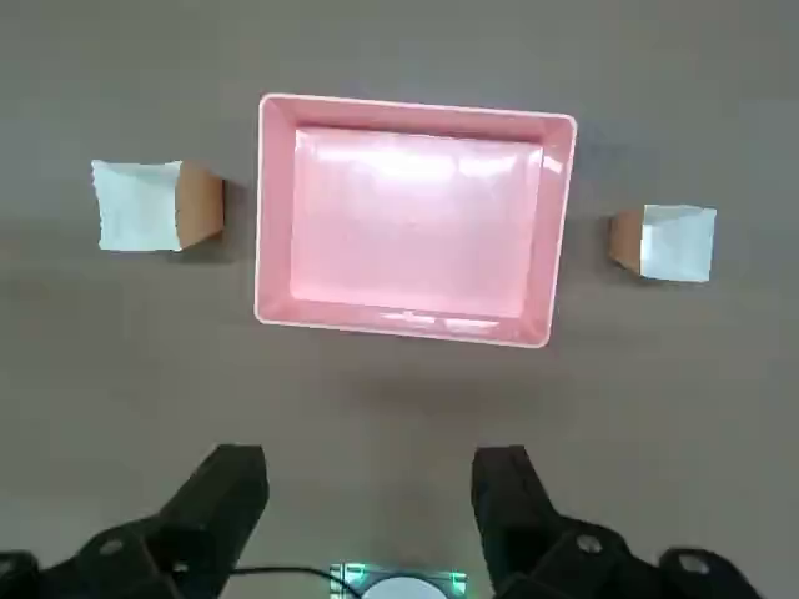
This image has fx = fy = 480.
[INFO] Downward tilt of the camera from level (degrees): 79
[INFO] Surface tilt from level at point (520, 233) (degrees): 2
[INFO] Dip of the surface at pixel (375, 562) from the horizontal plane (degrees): 0
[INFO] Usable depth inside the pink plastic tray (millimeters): 94
